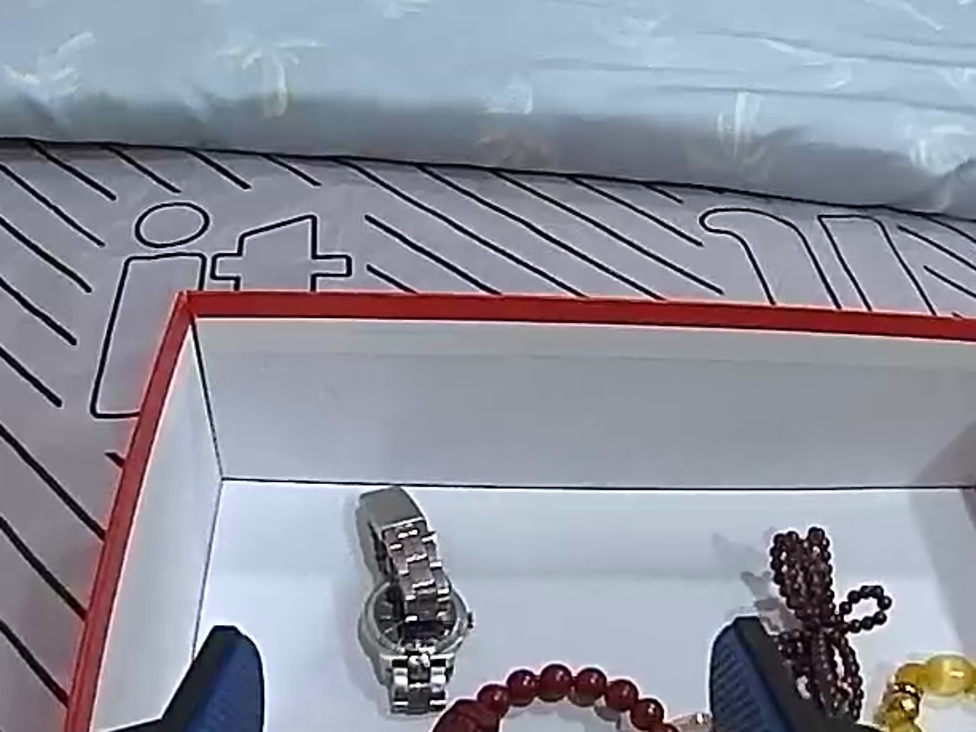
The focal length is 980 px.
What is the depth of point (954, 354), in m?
0.232
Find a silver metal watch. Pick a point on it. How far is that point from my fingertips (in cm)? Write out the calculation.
Where the fingertips would meet: pixel (477, 638), depth ≈ 13.1 cm
Silver metal watch: pixel (413, 624), depth ≈ 21.7 cm
Forward = object depth − fingertip depth = 21.7 − 13.1 = 8.6 cm
Right of the fingertips ≈ -1.5 cm
Down from the fingertips ≈ 2.0 cm
Straight-line distance = √(forward² + right² + down²) = √(8.6² + (-1.5)² + 2.0²) = 9.0 cm
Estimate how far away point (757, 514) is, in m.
0.260
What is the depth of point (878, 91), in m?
0.381
